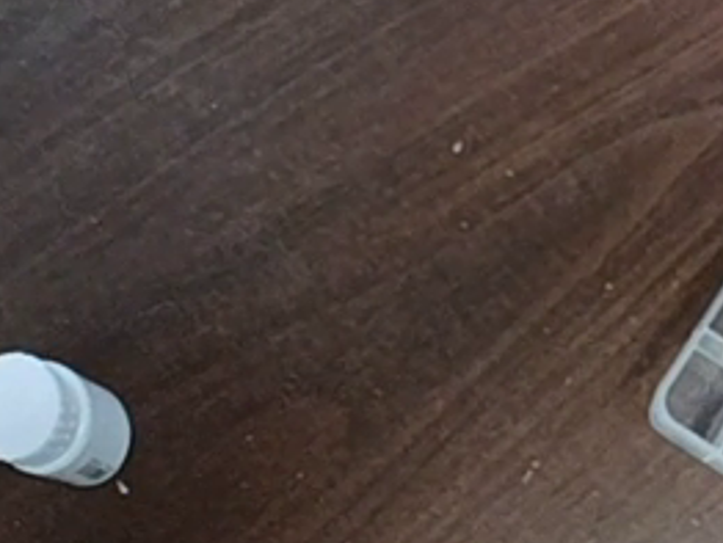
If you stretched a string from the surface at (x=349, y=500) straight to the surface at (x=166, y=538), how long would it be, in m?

The distance is about 0.060 m.

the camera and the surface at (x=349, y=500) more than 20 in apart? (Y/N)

N.

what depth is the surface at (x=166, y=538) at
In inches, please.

Somewhere near 11.2 in.

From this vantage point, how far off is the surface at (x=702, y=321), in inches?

Close to 11.0 in.

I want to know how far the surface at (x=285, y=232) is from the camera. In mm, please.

314 mm, roughly.

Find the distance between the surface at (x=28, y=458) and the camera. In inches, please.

Maybe 9.5 in.

